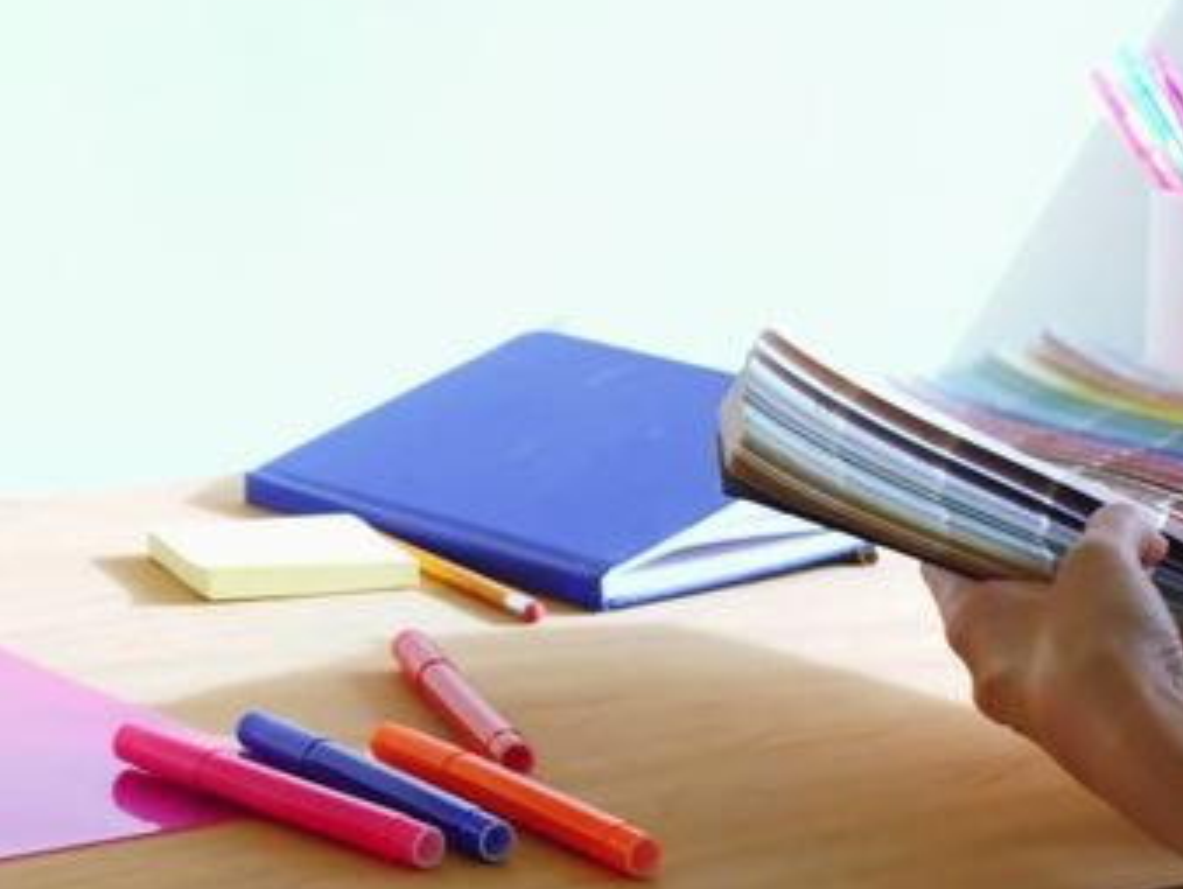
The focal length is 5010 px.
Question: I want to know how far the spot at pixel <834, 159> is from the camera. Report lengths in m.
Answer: ~2.22 m

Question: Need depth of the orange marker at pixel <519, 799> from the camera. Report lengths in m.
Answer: ~1.54 m

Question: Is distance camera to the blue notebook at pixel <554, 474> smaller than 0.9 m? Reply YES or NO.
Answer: NO

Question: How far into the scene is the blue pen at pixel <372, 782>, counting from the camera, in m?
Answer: ~1.56 m

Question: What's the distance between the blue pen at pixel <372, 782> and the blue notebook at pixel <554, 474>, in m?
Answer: ~0.31 m

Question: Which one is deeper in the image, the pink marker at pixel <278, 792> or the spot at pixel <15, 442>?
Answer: the spot at pixel <15, 442>

